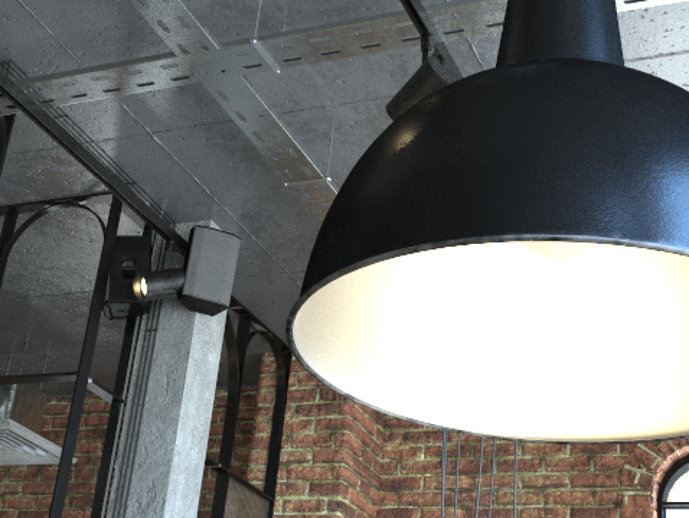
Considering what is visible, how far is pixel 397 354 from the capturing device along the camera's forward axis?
1474mm

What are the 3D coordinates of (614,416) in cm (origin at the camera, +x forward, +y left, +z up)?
(148, -31, -18)

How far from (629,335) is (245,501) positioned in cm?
356

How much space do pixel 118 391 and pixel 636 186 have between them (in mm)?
3284

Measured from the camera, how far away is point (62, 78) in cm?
334

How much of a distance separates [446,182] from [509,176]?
57 millimetres

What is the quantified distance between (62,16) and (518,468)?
274 cm

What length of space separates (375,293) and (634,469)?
3.73 m

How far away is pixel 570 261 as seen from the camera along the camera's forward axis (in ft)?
4.98

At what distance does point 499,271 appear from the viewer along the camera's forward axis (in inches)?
60.0

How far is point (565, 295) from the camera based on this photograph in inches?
59.9

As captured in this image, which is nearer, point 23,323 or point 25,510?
point 23,323

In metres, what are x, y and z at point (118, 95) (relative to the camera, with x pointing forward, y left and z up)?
(3.39, 0.61, 0.44)

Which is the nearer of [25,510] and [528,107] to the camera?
[528,107]

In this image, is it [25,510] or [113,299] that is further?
[25,510]

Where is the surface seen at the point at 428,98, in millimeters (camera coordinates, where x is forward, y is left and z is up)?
(1231, -81, 155)

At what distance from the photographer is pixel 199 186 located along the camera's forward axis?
4.11m

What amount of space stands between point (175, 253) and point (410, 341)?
115 inches

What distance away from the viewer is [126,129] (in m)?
3.82

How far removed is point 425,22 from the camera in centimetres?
293

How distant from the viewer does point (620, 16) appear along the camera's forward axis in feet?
10.2

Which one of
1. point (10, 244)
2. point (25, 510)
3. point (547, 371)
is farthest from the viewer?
point (25, 510)

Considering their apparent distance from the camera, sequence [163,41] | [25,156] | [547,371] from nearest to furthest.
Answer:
[547,371] → [163,41] → [25,156]
